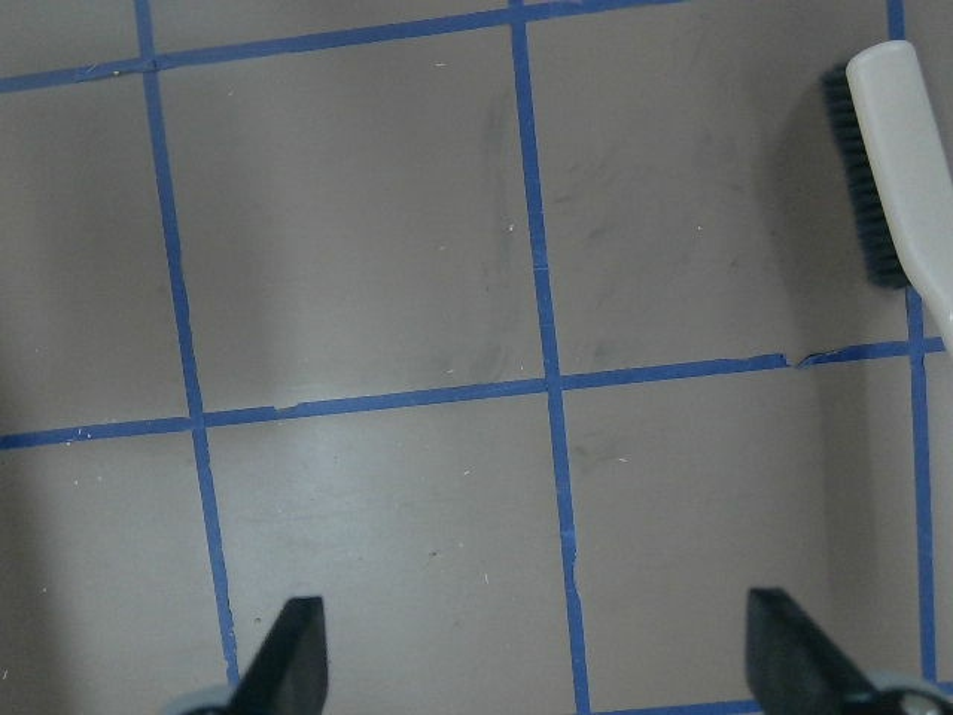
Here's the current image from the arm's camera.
Is the smooth cream-white plastic handle within a radius of 67 centimeters around the gripper fingertips? Answer yes or no.
Answer: Yes.
